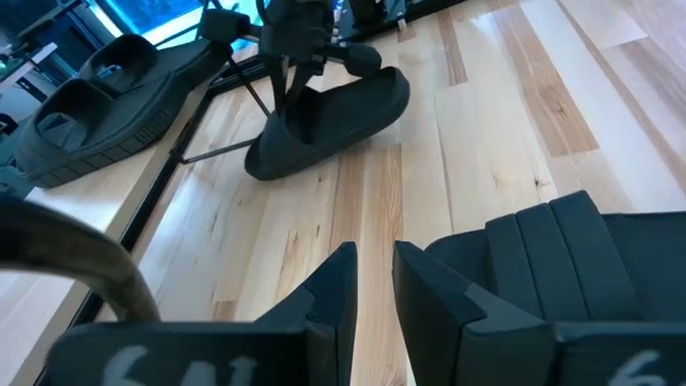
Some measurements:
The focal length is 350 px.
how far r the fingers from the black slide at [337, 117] Roughly 30.9 cm.
